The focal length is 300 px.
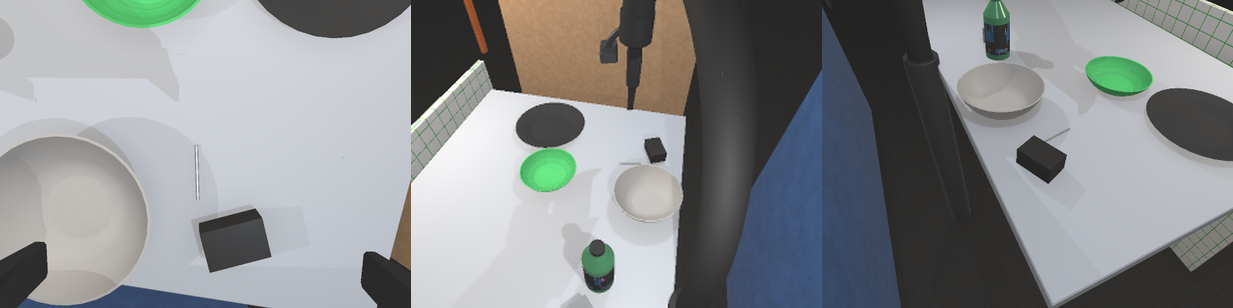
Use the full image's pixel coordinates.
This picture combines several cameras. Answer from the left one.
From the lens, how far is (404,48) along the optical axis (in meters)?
0.360

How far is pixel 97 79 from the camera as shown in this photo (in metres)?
0.346

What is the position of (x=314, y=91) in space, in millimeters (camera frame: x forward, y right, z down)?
(360, 131, -74)

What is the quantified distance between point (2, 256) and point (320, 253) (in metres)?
0.374

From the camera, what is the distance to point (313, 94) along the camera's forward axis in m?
0.360

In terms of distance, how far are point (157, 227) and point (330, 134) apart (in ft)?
0.786

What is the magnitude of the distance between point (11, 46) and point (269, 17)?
11.81 inches

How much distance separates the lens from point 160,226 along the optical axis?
36.9 cm

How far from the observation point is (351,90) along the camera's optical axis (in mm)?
362

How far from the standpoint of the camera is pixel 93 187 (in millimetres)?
356

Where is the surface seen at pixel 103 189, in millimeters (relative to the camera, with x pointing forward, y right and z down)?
(357, -123, 42)

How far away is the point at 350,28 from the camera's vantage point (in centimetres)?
33.3

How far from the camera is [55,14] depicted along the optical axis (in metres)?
0.336

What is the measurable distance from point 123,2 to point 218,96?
14.9 cm

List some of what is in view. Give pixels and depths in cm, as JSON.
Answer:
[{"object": "bowl", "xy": [63, 213], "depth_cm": 35.8}, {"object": "box", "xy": [234, 240], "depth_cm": 33.7}]
